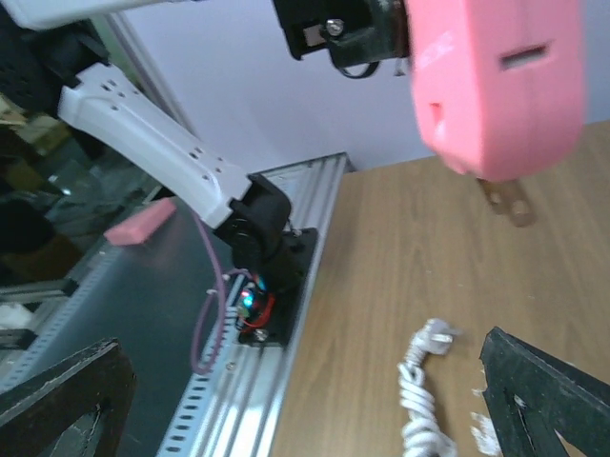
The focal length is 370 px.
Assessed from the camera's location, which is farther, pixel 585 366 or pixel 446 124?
pixel 585 366

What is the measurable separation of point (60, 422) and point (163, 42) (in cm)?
71.4

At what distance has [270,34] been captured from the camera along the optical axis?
59.6 cm

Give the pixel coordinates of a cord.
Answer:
(419, 410)

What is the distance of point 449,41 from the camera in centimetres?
6.6

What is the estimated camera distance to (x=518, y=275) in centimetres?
38.7

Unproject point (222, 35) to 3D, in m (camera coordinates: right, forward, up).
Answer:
(-0.139, 0.615, 0.323)

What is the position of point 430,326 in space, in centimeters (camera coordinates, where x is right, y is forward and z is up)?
(11.6, 34.8, -9.0)

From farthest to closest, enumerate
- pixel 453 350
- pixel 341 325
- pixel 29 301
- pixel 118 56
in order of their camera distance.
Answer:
pixel 29 301 > pixel 118 56 > pixel 341 325 > pixel 453 350

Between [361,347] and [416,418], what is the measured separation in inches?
4.19

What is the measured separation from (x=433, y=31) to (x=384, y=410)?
1.097 feet

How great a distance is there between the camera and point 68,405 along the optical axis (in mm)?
69

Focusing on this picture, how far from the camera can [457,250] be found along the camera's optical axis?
442mm

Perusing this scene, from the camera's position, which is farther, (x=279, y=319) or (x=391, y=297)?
(x=279, y=319)

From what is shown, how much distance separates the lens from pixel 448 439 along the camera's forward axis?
299 millimetres

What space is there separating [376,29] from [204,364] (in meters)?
0.44

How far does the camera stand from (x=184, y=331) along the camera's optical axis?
0.51 metres

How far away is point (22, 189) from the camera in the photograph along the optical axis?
3.26 m
